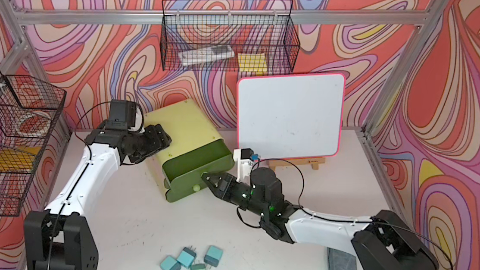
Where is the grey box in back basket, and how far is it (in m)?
(201, 55), 0.901 m
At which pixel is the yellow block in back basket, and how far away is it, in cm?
(260, 67), 84.7 cm
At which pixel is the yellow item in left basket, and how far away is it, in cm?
(22, 158), 72.4 cm
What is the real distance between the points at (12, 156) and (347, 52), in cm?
100.7
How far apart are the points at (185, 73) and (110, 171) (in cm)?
58.1
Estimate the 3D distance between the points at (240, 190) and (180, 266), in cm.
28.8
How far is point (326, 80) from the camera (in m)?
0.994
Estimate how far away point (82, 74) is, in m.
1.075
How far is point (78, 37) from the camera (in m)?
0.970
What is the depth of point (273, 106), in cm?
99.9
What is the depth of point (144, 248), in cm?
93.0
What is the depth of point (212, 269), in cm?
88.1
